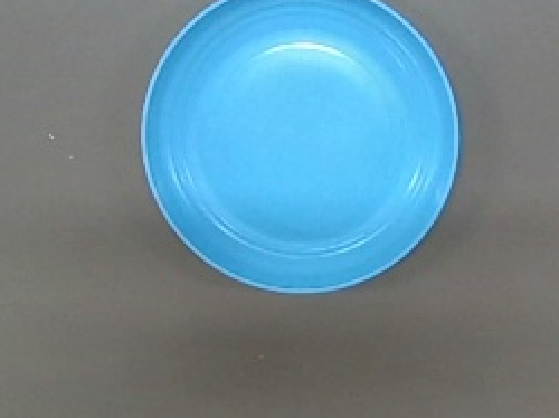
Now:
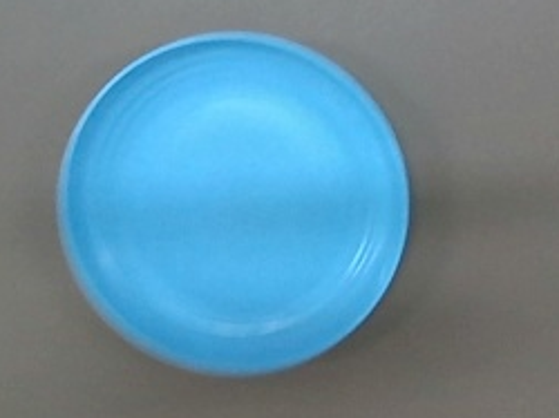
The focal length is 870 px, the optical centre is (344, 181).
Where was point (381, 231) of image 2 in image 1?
[432, 168]
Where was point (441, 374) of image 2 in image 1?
[478, 307]
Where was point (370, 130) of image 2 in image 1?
[426, 75]
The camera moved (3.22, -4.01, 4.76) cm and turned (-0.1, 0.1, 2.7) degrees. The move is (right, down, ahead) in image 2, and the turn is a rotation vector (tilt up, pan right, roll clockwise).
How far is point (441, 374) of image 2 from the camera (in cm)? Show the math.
In image 1: (478, 307)
Lens distortion: small
Corrected for the turn = (478, 307) rotated by (0.1, -0.1, -2.7) degrees = (482, 299)
Shift in y = 299 - 374 = -75 px
Pixels from centre = 299 - 181 = 118 px
Depth = (focal length * move down - pixels from centre * move ahead) / shift = (870 * (-4.01) - 118 * 4.76) / (-75) = (-3488.7 - 561.68) / (-75) = -4050.38 / (-75) = 54.0 cm
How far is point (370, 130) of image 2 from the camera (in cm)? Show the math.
In image 1: (426, 75)
Lens distortion: small
Corrected for the turn = (426, 75) rotated by (0.1, -0.1, -2.7) degrees = (419, 70)
Shift in y = 70 - 130 = -60 px
Pixels from centre = 70 - 181 = -111 px
Depth = (focal length * move down - pixels from centre * move ahead) / shift = (870 * (-4.01) - (-111) * 4.76) / (-60) = (-3488.7 - (-528.36)) / (-60) = -2960.34 / (-60) = 49.3 cm
